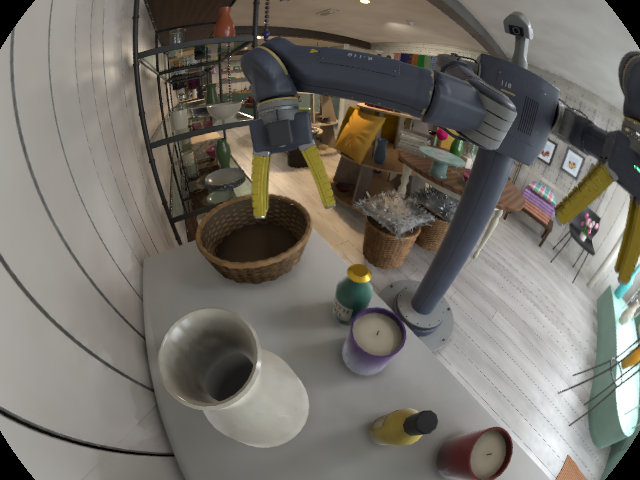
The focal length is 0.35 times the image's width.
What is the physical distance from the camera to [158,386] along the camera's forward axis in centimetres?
24.8

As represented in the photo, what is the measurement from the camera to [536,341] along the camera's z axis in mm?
1009

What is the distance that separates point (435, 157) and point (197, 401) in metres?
1.259

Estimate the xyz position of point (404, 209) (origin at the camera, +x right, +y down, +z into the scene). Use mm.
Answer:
(543, -196, 1365)

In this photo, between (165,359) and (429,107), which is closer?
(165,359)

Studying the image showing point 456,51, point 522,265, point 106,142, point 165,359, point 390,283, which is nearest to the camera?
point 165,359

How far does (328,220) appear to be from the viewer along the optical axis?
2.004 m

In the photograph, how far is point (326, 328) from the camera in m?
0.373

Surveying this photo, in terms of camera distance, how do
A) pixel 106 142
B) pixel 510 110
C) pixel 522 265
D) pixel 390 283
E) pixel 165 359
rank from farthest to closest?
1. pixel 522 265
2. pixel 390 283
3. pixel 106 142
4. pixel 510 110
5. pixel 165 359

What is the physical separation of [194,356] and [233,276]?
296 mm

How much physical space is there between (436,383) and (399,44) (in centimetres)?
479.8

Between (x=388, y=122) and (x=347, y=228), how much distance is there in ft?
4.470

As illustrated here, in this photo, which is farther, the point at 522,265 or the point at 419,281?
the point at 522,265

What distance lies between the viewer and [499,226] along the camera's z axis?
85.08 inches

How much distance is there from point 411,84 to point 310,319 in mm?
401

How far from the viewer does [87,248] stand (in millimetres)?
208

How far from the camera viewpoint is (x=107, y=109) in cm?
30.8

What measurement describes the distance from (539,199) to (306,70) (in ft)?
10.207

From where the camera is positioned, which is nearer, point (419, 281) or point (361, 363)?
point (361, 363)

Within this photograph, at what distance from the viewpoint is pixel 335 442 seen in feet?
0.733

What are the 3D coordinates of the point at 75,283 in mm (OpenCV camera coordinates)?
(-310, 55, 158)

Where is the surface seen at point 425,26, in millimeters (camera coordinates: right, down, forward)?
(1331, -2694, 1683)

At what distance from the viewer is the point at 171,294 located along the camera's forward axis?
395 mm
